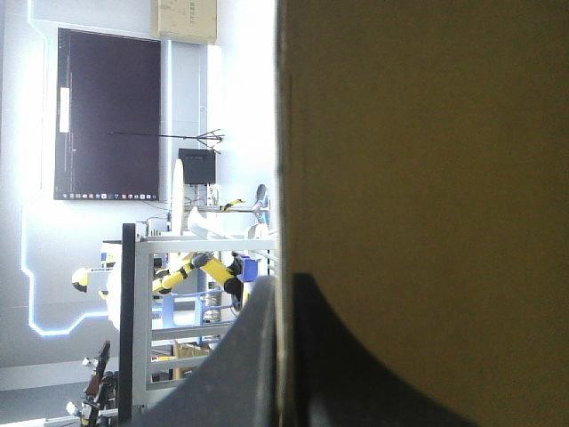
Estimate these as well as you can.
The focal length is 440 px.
Could you estimate how far the spot at (181, 260) is from the camera (m)?
=> 3.47
Depth of the spot at (244, 240) from the viewer (m)?
=> 1.91
Distance of the spot at (38, 398) from the lens (m)?
=> 4.80
